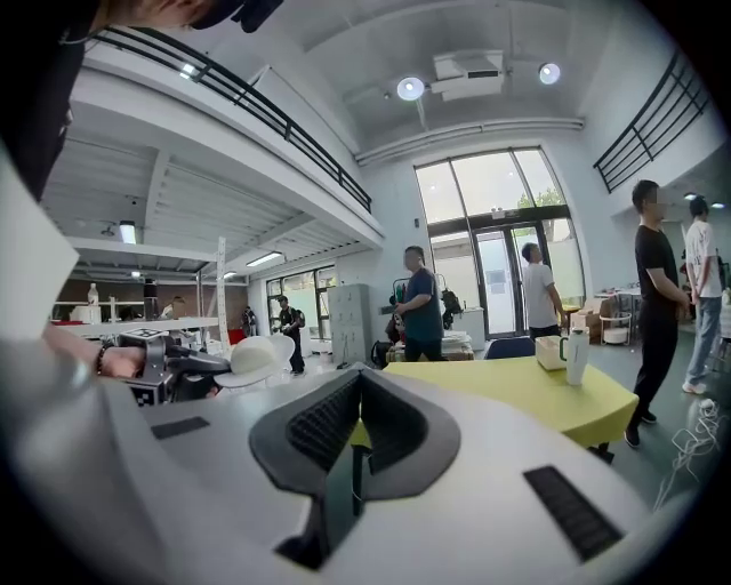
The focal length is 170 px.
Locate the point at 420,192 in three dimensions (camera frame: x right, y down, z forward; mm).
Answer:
(1360, -2231, 3644)

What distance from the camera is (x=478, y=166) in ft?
10.386

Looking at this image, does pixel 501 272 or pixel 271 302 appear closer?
pixel 501 272

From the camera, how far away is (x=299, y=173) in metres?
1.662

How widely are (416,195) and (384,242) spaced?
1.325 m

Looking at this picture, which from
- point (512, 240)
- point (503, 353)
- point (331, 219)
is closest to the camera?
point (503, 353)

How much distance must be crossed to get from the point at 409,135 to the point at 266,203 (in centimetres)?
377.7

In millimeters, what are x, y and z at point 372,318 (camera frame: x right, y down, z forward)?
(234, 717, 3985)

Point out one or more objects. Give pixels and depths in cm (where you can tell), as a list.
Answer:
- table (548, 395)
- plate (262, 358): 24.4 cm

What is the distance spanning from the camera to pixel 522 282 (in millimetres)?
2791

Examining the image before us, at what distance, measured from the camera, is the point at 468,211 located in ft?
10.827

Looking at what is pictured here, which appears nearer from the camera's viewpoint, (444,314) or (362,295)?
(444,314)

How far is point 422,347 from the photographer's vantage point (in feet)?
5.515

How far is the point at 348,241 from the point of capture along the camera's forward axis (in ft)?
13.349

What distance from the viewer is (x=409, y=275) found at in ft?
11.845

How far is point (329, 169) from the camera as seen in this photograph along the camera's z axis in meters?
2.669

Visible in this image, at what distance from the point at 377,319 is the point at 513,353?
10.359 feet

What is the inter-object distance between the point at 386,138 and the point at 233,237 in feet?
14.073
